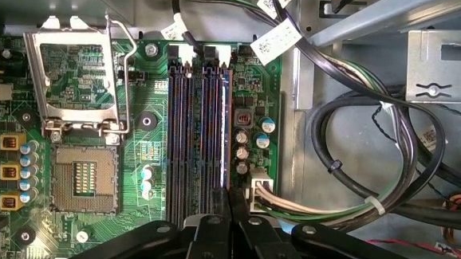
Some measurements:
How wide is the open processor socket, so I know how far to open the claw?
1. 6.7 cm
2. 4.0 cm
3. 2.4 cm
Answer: 2.
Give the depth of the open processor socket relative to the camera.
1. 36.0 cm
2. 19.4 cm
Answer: 2.
